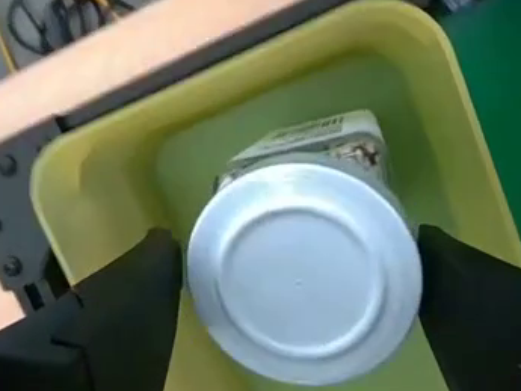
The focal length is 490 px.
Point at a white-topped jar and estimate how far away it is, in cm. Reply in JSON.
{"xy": [307, 274], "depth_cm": 8.8}
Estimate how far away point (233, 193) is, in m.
0.090
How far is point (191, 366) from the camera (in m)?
0.199
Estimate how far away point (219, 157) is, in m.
0.195
